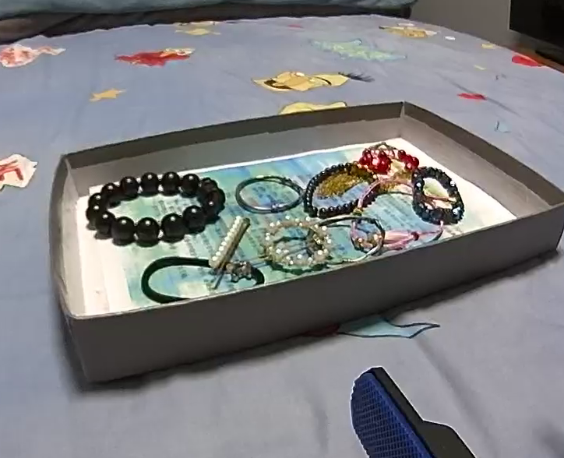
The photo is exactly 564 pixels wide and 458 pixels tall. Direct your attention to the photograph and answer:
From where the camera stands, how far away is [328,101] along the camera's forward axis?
0.514 m

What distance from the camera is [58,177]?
0.285 metres

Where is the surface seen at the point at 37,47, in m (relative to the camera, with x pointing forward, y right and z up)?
(0.830, -0.474, 0.377)

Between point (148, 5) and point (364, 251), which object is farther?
point (148, 5)

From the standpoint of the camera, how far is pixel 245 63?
0.670 m

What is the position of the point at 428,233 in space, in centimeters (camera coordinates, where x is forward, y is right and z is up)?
(29.1, 9.2, -0.2)

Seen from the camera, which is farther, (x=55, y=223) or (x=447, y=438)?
(x=55, y=223)

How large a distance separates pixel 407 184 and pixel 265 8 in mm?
935

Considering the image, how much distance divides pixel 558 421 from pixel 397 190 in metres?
0.208

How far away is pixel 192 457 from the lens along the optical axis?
0.512ft

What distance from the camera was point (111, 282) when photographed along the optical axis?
238mm

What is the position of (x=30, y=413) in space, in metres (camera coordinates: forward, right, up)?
(0.164, -0.098, -0.076)

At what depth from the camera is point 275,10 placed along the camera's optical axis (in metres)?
1.127

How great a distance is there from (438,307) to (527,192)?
134mm

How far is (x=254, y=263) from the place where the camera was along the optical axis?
0.261m

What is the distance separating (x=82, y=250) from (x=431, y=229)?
215mm

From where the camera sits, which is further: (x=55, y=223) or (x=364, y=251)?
(x=364, y=251)

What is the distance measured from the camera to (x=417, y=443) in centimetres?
8.6

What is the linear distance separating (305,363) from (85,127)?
0.360 m

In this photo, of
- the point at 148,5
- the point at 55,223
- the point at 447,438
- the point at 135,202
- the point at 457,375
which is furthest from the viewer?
the point at 148,5

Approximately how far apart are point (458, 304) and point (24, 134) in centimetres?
42.8

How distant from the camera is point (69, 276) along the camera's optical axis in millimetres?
220

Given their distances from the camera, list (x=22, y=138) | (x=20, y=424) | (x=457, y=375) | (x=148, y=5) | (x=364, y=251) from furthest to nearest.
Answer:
(x=148, y=5)
(x=22, y=138)
(x=364, y=251)
(x=457, y=375)
(x=20, y=424)
